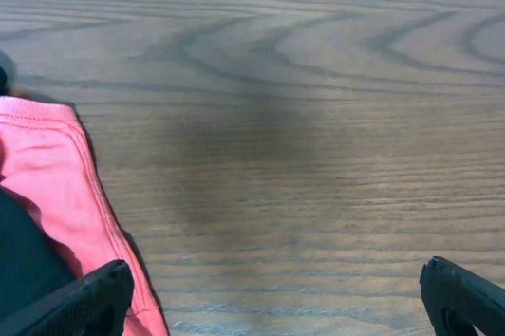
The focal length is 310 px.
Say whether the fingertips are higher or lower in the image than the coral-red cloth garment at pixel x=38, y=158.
lower

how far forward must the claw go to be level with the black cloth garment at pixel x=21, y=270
8.0 centimeters

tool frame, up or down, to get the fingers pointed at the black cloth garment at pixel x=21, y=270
down

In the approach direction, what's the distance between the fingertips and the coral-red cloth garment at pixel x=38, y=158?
14.0 centimeters

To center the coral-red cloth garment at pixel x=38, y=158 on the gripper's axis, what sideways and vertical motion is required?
left: 18.2 centimeters; down: 2.5 centimeters

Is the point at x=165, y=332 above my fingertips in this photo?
no

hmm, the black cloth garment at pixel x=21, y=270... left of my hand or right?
left

